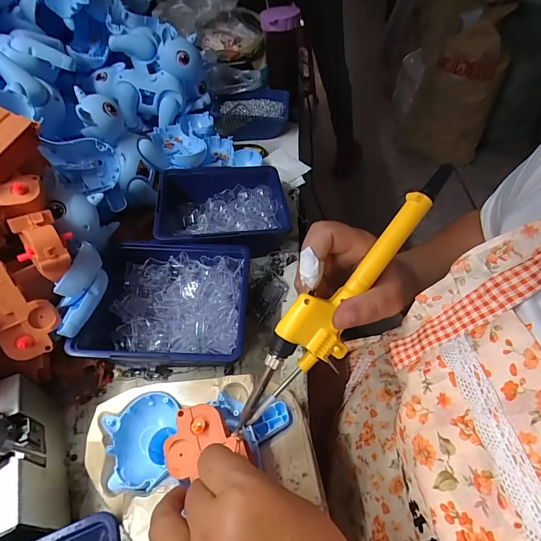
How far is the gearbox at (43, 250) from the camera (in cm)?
29.3
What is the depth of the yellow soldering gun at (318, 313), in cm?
24.4
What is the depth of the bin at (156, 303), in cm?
37.7
